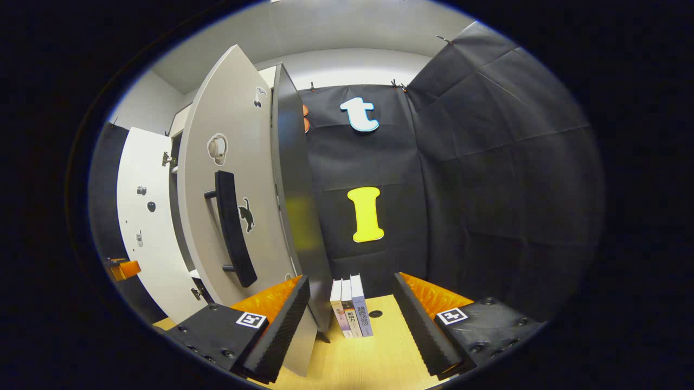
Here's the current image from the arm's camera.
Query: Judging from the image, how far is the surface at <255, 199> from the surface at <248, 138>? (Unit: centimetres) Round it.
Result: About 13 cm
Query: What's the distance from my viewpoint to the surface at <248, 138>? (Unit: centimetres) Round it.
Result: About 26 cm
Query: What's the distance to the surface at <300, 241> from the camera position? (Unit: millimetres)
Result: About 395 mm
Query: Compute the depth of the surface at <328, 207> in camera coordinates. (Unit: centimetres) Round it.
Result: About 80 cm
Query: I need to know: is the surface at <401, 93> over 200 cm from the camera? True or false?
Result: False
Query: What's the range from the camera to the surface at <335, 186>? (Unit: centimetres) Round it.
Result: About 81 cm
